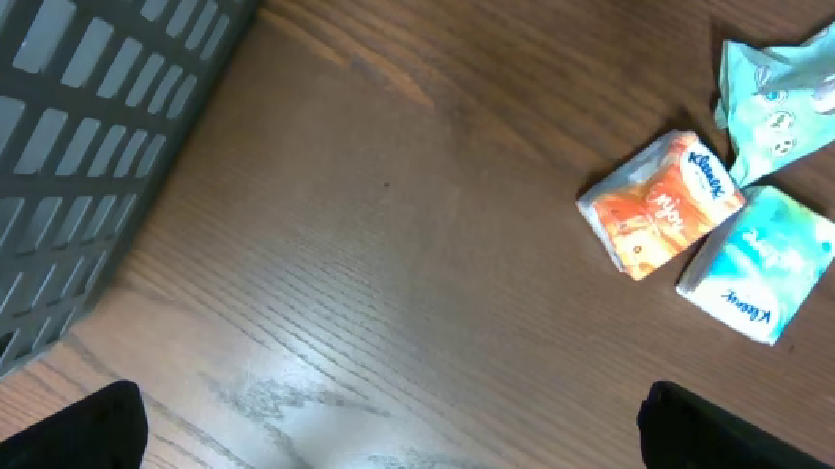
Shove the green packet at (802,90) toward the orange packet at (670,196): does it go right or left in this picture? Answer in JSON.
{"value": "left"}
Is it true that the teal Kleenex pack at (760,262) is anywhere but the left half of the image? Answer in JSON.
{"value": "yes"}
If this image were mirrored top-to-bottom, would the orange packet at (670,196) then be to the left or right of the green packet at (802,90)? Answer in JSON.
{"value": "left"}
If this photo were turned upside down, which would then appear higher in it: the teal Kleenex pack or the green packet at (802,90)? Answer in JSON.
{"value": "the teal Kleenex pack"}
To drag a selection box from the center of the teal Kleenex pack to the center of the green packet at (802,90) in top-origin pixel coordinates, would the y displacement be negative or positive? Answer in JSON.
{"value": "negative"}
